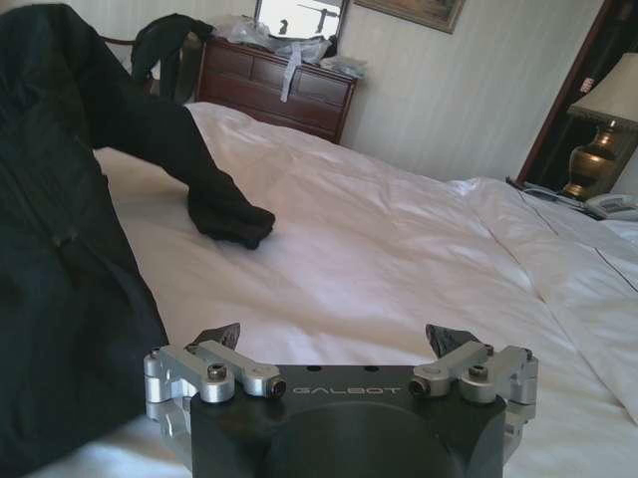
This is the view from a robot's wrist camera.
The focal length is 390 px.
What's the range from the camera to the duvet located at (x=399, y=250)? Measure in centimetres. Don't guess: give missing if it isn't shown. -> Approximately 71.3 centimetres
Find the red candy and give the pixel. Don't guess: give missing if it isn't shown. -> missing
